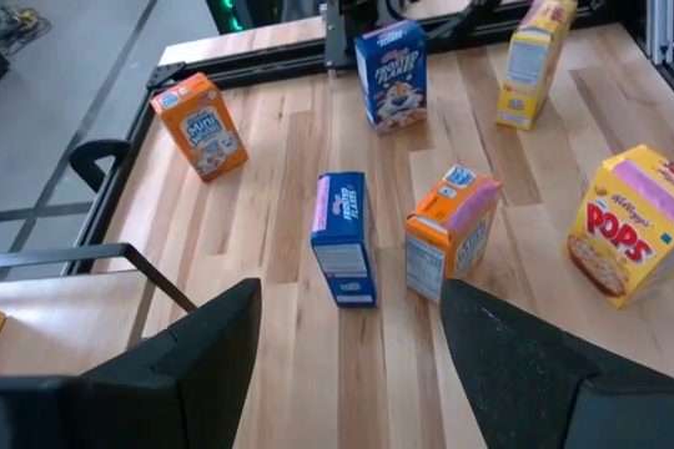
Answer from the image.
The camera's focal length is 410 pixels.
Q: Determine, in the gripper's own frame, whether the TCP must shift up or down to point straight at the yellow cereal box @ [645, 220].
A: Down
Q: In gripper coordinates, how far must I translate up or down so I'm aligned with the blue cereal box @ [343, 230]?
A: Down: 5.2 cm
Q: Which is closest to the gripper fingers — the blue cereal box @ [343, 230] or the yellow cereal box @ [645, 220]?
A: The blue cereal box
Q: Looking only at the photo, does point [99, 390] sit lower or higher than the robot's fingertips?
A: Lower
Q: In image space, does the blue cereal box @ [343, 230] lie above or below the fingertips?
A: Above
